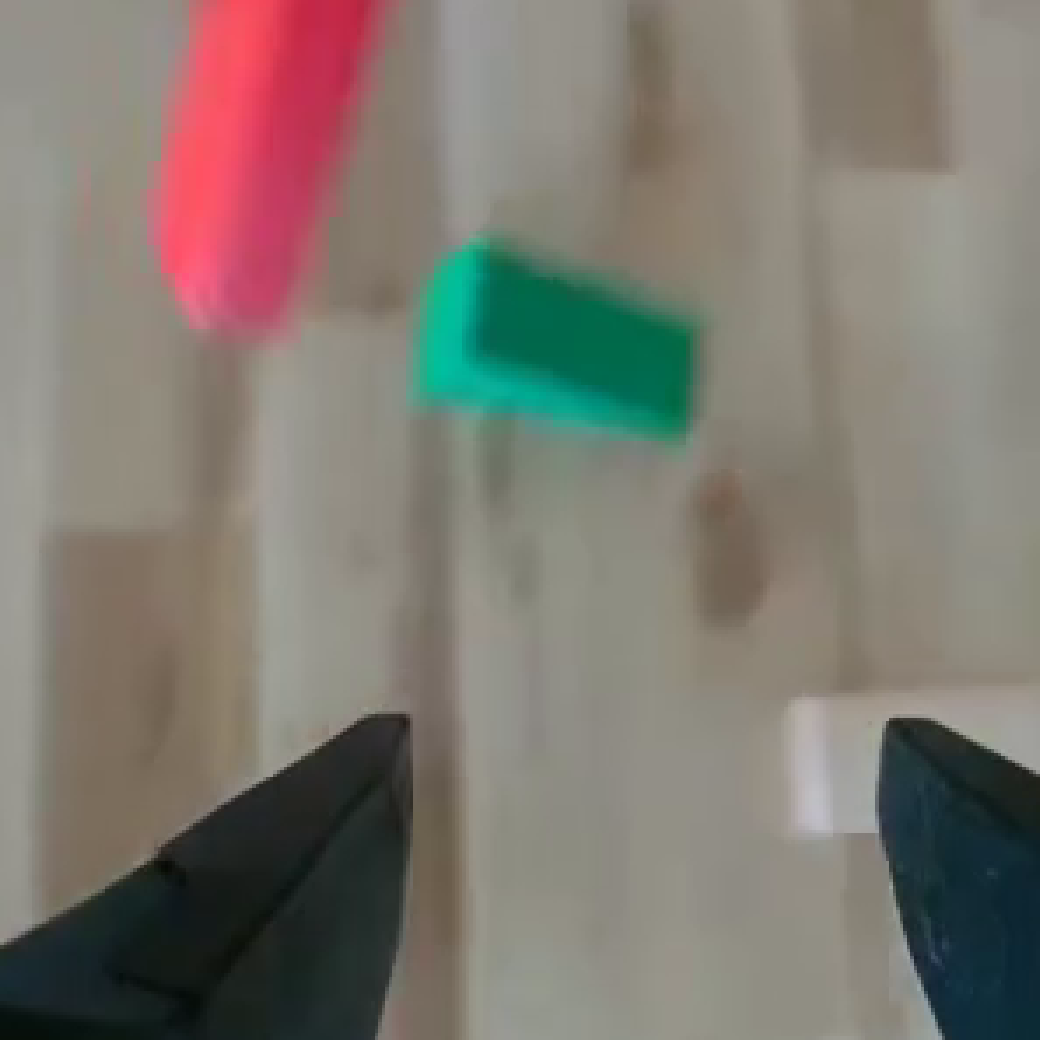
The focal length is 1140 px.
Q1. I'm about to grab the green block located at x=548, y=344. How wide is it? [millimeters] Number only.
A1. 32

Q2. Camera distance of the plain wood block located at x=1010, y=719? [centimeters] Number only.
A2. 25.8

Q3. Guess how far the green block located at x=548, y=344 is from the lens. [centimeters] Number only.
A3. 25.0

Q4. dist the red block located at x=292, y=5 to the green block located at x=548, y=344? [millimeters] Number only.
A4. 115

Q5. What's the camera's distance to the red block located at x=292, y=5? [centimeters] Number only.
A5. 14.1

